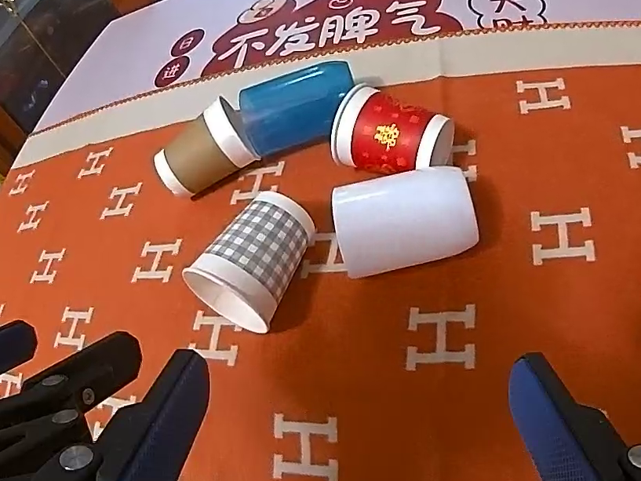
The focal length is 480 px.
- Hauling the blue cup near 287,111 over to the white cup near 413,218, which side of the blue cup near 287,111 is the leading side, left or right?
- right
- If y coordinates were measured upward from the bottom edge of the photo, which of the white cup near 413,218 or the blue cup near 287,111 would have the larger y?
- the blue cup
- Suppose the blue cup near 287,111 is pushed on its left side, camera view. Does it slide toward the white cup near 413,218?
- yes
- Cutting away the image from the bottom up, is the white cup near 413,218 gone before the blue cup near 287,111?
- yes
